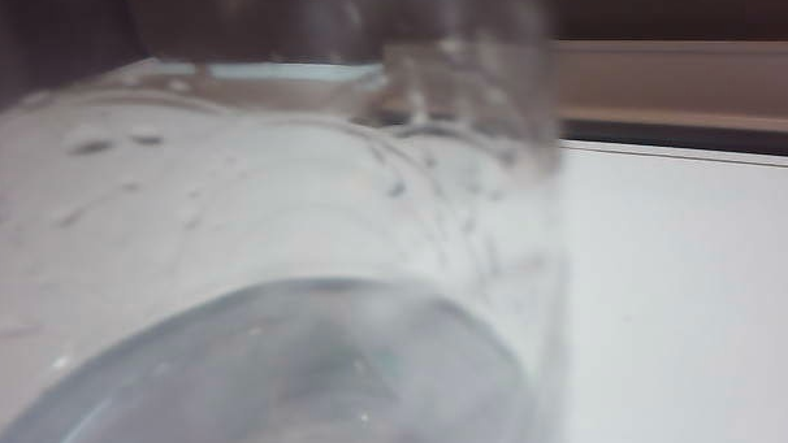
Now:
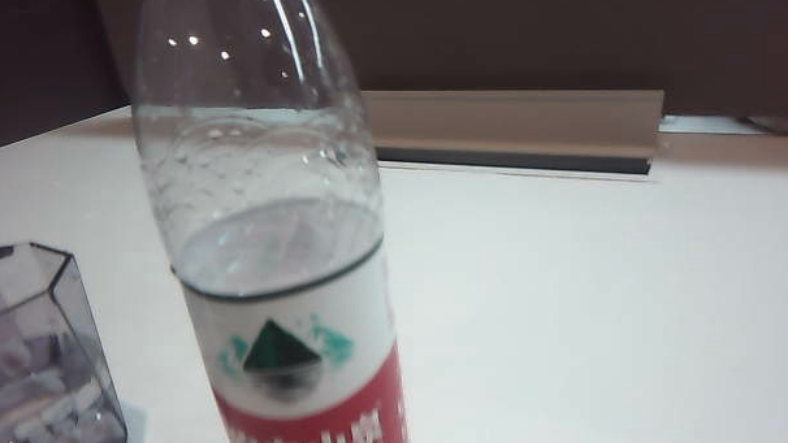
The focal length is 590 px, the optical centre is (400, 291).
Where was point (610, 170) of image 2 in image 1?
[746, 149]
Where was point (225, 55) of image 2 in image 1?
out of view
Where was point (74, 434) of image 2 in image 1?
out of view
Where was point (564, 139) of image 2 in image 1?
[675, 105]
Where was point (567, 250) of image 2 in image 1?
[714, 272]
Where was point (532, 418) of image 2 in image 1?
out of view
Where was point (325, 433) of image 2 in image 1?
out of view
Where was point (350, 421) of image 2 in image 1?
out of view
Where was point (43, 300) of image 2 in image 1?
out of view
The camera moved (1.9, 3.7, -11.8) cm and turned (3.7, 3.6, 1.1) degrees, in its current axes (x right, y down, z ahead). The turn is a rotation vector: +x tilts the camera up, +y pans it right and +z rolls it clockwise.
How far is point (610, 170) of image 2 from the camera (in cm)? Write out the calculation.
Match in image 1: (746, 149)
Lens distortion: small
Without the rotation = (746, 149) rotated by (-3.7, -3.6, -1.1) degrees = (691, 187)
Shift in x = 691 − 610 = 81 px
Pixels from centre = 691 − 400 = 291 px
Depth = (focal length × move right − pixels from centre × move ahead) / shift = (590 × 1.9 − 291 × (-11.8)) / 81 = (1121 − (-3433.8)) / 81 = 4554.8 / 81 = 56.2 cm
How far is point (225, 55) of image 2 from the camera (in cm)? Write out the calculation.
Match in image 1: out of view, so can't triangulate
Depth by eye ≈ 13.7 cm
